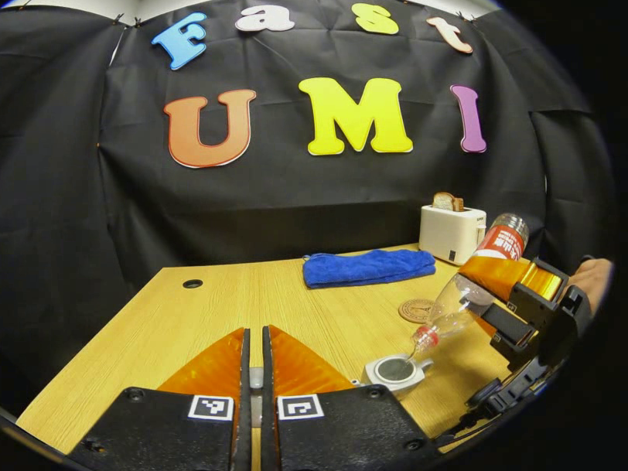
| the table at (x=199, y=316) distance from lens | 41 centimeters. |
| the table at (x=199, y=316) to the toaster at (x=452, y=232) dist | 67 centimeters. |
| point-to-point distance the blue cloth at (x=369, y=266)–the coaster at (x=417, y=309) | 20 centimeters. |
| the surface at (x=176, y=378) depth | 7 centimeters. |
| farther from camera (the coaster at (x=417, y=309) vs the surface at (x=134, y=145)) | The surface at (x=134, y=145). |
| depth at the toaster at (x=452, y=232) | 63 centimeters. |
